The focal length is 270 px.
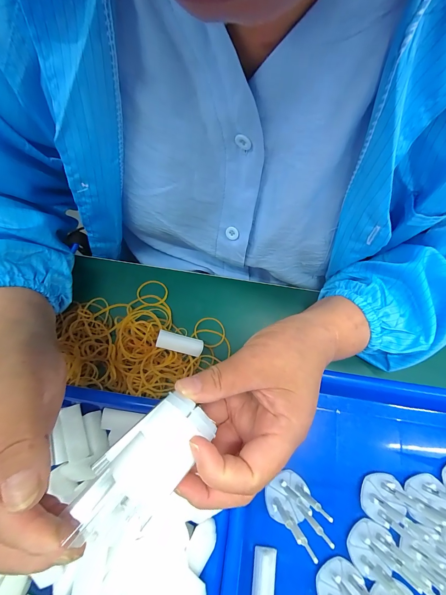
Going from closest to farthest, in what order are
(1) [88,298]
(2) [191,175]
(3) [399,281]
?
(2) [191,175] → (3) [399,281] → (1) [88,298]

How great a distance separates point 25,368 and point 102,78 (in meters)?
0.177

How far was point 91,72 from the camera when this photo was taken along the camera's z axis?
0.520 ft

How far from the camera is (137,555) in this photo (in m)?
0.208

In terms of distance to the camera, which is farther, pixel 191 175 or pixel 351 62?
pixel 191 175

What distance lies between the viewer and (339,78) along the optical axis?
0.484 ft

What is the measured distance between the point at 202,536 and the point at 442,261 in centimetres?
28.9

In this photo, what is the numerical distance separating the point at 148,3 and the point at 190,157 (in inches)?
3.21

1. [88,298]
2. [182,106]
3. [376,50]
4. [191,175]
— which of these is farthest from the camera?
[88,298]

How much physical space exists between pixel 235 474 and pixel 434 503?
0.214 m

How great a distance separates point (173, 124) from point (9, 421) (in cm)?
20.6

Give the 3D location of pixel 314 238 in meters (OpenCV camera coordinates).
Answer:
(0.078, -0.051, 0.230)

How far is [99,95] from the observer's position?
16.9 cm

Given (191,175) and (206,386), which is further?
(191,175)

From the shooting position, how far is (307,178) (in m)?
0.187

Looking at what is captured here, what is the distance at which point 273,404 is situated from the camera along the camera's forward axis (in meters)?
0.166

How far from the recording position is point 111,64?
0.161 meters

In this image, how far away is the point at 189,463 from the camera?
5.99 inches

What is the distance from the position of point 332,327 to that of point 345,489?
0.528 ft

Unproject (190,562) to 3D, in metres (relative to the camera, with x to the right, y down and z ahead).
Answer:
(-0.025, 0.201, 0.204)

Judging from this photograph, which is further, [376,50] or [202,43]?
[202,43]

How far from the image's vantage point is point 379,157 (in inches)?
6.00

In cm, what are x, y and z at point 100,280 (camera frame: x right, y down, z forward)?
(-14.1, -1.9, 31.0)
